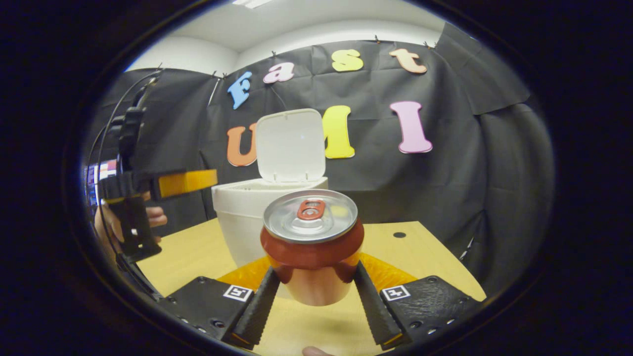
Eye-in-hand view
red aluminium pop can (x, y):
(x=311, y=245)
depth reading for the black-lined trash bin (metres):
Not in frame
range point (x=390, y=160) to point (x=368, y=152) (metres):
0.114
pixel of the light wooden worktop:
(x=420, y=257)
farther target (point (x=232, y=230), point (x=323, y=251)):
point (x=232, y=230)
